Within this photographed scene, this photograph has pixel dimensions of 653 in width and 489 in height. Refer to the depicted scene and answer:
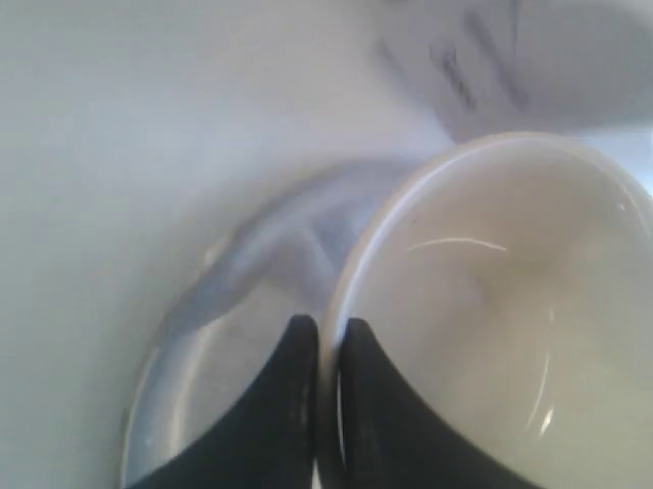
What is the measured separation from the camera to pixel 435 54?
0.212 m

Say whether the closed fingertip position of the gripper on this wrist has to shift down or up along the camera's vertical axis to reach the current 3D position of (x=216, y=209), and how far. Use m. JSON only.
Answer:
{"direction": "up", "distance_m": 0.039}

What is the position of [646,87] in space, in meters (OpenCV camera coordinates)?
(0.095, -0.040, 0.150)

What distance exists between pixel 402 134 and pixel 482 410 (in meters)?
0.138

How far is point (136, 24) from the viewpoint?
194mm

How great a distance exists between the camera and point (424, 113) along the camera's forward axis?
26.0cm

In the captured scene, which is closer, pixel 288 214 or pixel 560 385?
pixel 560 385

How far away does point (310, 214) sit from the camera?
22.5 cm

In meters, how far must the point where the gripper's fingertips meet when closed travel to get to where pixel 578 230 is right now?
0.093

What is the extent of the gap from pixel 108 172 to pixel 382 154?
12.4 centimetres

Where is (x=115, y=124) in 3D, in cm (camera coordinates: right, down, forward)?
(-7.8, -3.7, 18.8)

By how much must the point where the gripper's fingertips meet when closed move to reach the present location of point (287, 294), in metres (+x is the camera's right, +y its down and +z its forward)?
(-0.018, -0.003, 0.097)

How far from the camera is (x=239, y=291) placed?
0.206m

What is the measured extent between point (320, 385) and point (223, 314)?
0.115 m

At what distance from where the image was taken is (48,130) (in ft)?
0.582

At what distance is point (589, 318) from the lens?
166 millimetres

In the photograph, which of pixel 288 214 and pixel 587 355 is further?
pixel 288 214

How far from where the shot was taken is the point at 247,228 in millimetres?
210

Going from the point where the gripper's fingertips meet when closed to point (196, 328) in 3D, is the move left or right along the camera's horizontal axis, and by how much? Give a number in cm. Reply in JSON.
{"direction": "left", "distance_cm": 5.1}

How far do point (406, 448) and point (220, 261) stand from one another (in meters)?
0.147

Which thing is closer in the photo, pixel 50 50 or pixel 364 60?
pixel 50 50

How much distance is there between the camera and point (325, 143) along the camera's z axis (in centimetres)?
23.1

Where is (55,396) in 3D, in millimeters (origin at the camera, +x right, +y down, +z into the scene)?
(-92, 59, 174)

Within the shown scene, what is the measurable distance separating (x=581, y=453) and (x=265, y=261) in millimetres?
131

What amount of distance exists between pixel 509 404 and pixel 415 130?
14.2cm
